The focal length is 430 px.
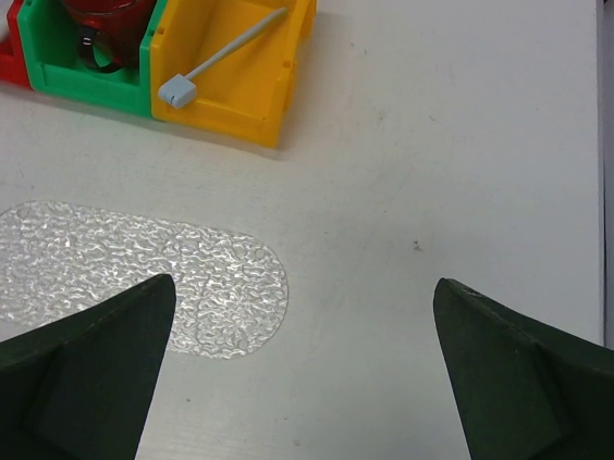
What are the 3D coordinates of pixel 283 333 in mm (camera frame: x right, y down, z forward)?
(-21, 94, 391)

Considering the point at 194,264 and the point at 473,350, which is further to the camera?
the point at 194,264

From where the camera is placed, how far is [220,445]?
36.6 cm

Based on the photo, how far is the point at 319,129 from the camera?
1.445 ft

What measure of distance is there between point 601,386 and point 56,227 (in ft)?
1.462

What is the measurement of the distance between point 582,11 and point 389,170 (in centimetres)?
30.7

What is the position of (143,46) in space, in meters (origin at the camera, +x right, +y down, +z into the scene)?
(-0.142, -0.160, 0.371)

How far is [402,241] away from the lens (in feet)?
1.360

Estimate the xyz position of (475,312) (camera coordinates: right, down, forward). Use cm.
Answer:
(4.4, 2.2, 11.2)

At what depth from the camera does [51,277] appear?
39.5cm

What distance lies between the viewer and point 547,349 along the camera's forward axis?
0.082 meters

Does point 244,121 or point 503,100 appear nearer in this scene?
point 244,121

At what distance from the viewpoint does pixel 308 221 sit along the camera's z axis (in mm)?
417

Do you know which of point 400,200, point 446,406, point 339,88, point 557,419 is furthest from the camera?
point 339,88

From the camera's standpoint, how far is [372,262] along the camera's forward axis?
0.409 metres

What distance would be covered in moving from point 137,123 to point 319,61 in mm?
201

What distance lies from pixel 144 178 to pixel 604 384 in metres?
0.420

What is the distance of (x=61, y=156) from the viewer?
42.5cm

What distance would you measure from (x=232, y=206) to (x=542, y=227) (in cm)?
30.8

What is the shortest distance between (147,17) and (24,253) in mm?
247

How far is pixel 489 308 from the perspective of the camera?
0.109m

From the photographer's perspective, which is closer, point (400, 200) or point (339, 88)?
point (400, 200)

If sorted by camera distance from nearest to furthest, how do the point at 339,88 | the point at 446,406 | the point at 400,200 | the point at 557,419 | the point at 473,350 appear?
the point at 557,419, the point at 473,350, the point at 446,406, the point at 400,200, the point at 339,88
